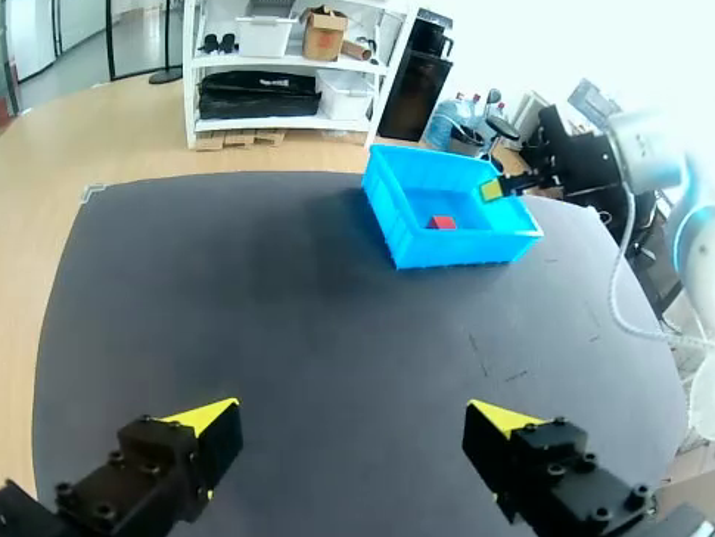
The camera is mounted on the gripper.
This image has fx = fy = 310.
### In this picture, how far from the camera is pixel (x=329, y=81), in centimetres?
163.2 cm from the camera.

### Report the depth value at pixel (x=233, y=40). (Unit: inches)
That's 47.8 in.

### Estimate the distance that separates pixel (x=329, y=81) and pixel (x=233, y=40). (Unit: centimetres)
Roughly 63.7 cm in a straight line.

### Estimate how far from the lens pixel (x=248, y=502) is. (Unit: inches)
Looks like 7.4 in.

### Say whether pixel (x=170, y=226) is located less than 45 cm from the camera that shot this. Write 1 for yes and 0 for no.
1

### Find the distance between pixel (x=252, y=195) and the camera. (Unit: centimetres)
Maybe 39.3 cm.

